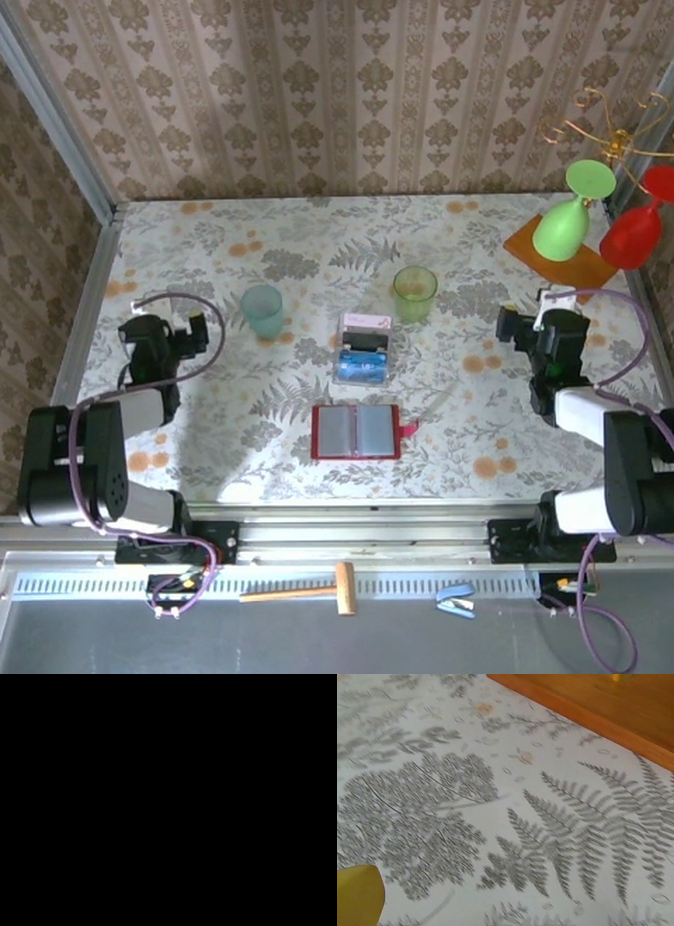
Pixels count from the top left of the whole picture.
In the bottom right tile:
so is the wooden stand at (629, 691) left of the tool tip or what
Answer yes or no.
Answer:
no
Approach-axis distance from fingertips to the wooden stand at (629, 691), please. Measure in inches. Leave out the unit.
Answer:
7.7
